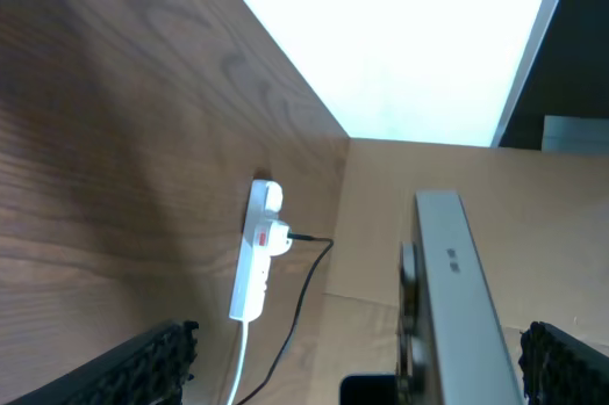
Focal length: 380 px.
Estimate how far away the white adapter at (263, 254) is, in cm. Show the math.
Physical size ≈ 20.9 cm
Edge pixels: (252, 320), (276, 184)
Apparent size = √((276 − 252)² + (320 − 184)²) = 138 px
Distance from the camera = focal length × physical size ÷ apparent size = 380 × 20.9 ÷ 138 = 57.6 cm
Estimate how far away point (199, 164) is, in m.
0.442
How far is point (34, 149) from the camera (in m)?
0.265
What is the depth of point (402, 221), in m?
0.930
